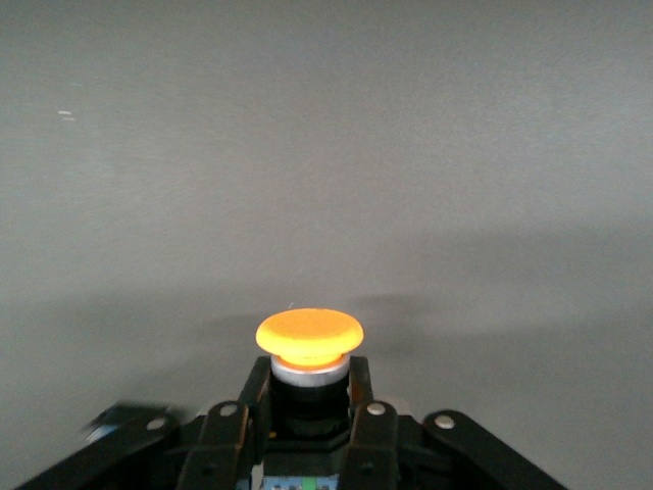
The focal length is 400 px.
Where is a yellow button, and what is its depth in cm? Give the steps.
Location: (309, 337)
Edges: (256, 338), (362, 338)
Size in the image = 362 - 256 = 106 px
Physical size ≈ 4.0 cm
Distance = focal length × physical size / size in the image = 400 × 4.0 / 106 = 15.1 cm
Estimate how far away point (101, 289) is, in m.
0.228
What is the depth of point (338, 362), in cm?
14.7
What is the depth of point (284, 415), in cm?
14.7
